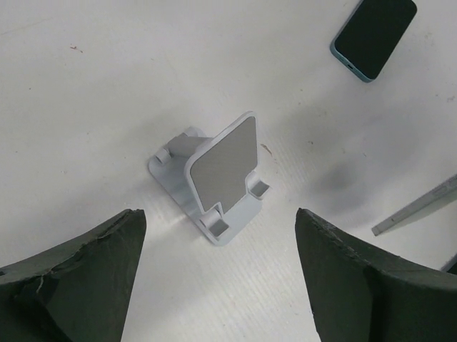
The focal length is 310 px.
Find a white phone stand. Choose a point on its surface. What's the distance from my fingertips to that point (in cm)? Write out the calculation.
Where the fingertips would meet: pixel (218, 212), depth ~ 14.9 cm
White phone stand: pixel (201, 167), depth ~ 19.6 cm
Ahead = object depth - fingertip depth = 19.6 - 14.9 = 4.7 cm
Right of the fingertips ~ -1.1 cm
Down from the fingertips ~ -2.3 cm
Straight-line distance = sqrt(ahead**2 + right**2 + down**2) = sqrt(4.7**2 + (-1.1)**2 + (-2.3)**2) = 5.3 cm
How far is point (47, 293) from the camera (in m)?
0.068
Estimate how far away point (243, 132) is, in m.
0.207
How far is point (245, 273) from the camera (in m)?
0.303
